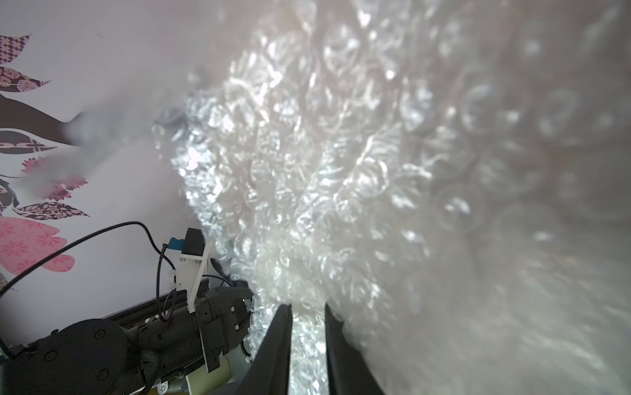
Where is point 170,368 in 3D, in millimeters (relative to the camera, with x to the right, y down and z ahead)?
(-153, 184, 246)

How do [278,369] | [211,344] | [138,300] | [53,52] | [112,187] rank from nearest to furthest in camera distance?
[278,369]
[211,344]
[53,52]
[112,187]
[138,300]

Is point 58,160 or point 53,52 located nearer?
point 53,52

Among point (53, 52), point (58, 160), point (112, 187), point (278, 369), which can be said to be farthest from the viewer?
point (112, 187)

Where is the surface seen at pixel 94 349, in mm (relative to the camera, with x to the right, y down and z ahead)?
(-177, 122, 183)

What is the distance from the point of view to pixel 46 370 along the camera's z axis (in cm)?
16.4

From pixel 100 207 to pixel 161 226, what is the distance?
13.2cm

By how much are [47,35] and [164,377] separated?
1.643ft

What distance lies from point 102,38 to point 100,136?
0.17 meters

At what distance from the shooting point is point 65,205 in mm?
449

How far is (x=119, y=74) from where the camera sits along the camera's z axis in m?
0.41

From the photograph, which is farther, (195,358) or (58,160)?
(58,160)

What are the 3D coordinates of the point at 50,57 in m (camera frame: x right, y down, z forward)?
(-0.419, -0.202, 0.357)

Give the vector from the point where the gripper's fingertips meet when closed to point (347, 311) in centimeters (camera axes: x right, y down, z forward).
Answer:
(1.4, -1.0, -1.6)

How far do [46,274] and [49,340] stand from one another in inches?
18.88

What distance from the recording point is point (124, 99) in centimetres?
43.3

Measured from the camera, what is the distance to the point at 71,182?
1.437ft

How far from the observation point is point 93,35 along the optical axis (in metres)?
0.38

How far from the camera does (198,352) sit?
0.865ft

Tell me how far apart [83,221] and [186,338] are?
419 millimetres

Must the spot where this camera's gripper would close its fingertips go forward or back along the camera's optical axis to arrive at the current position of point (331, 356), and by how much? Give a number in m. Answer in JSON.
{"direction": "back", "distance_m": 0.024}

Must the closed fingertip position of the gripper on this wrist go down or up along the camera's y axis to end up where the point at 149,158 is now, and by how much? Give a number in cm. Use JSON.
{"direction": "up", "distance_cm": 11.9}

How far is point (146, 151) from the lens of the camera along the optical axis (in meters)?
0.49

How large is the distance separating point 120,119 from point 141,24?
17.1 cm

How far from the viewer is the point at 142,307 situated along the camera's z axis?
0.64 metres

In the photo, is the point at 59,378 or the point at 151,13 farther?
the point at 151,13

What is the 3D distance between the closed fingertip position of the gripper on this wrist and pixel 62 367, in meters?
0.22
